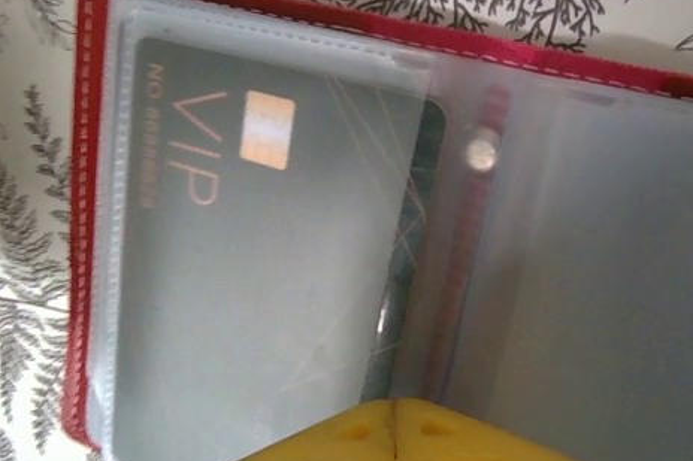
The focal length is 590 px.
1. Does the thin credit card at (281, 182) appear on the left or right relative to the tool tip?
left
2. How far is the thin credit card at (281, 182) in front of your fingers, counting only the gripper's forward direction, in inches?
0.9
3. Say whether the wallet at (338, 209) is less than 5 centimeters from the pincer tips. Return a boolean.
True
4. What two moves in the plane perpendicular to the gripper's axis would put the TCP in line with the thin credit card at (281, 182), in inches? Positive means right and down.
(-0.7, -1.3)
